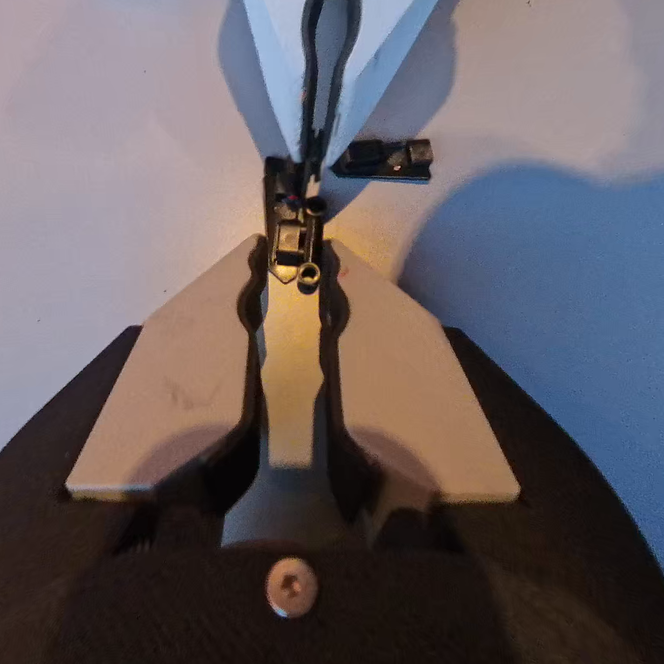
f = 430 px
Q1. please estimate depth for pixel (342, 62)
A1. 0.109 m.

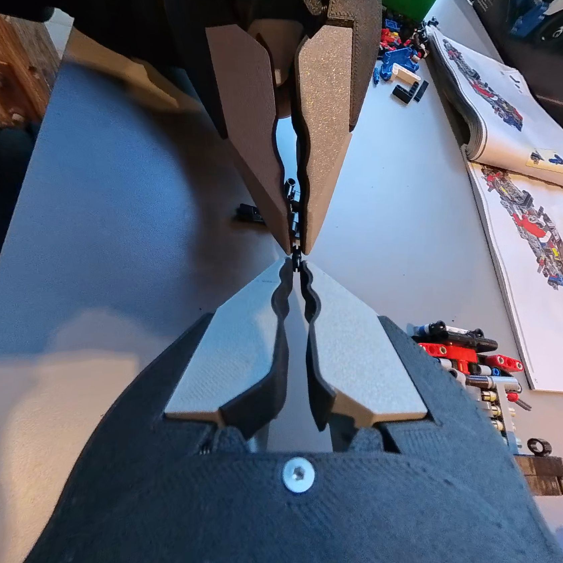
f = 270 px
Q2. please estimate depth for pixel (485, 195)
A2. 0.279 m.

